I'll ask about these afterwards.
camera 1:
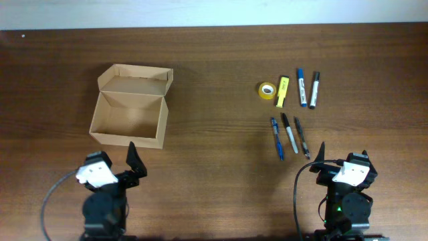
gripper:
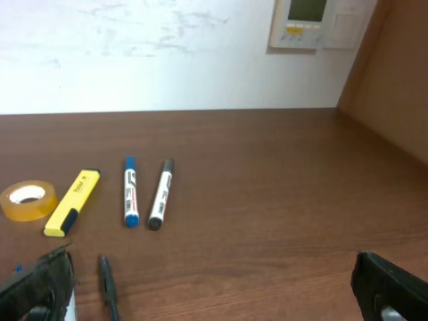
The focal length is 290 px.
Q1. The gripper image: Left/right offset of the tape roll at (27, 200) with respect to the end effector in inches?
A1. 9.0 inches to the left, more or less.

